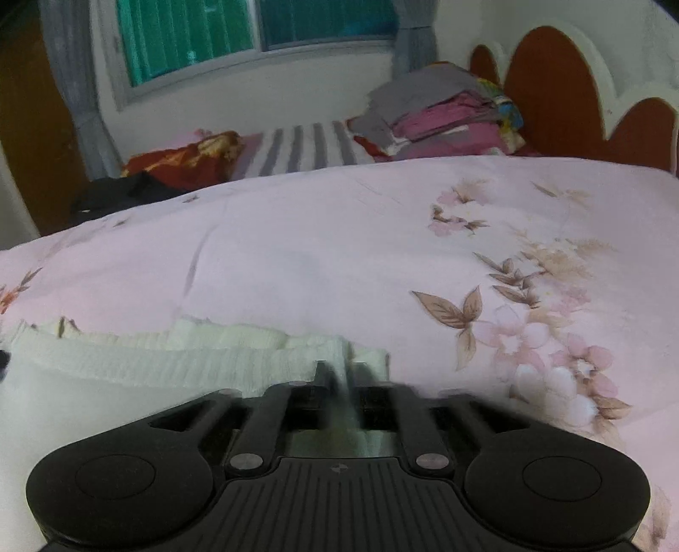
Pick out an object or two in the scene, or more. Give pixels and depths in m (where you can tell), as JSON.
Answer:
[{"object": "pink floral bedsheet", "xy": [339, 237], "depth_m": 0.253}, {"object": "headboard", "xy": [551, 85], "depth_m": 0.754}, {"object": "window", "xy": [254, 30]}, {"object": "grey-and-white striped cloth", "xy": [306, 148], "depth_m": 1.203}]

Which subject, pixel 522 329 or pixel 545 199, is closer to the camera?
pixel 522 329

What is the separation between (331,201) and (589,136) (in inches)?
38.41

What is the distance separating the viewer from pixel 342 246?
246mm

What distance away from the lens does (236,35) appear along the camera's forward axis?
1177 millimetres

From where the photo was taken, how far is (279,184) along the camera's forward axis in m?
0.33

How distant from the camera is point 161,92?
1.27 metres

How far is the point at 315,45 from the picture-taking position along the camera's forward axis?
49.46 inches

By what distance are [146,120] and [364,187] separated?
5.792ft

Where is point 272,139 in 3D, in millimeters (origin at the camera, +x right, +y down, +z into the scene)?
(-325, -744, 1364)

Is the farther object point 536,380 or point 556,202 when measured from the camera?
point 556,202

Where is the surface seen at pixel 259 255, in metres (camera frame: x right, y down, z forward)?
(-0.065, -0.032, 0.246)

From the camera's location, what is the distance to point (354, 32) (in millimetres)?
1237

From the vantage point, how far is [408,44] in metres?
1.20

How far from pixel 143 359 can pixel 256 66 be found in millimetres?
1695

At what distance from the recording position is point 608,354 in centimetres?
15.0

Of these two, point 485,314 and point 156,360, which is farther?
point 485,314

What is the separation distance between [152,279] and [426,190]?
0.27 metres
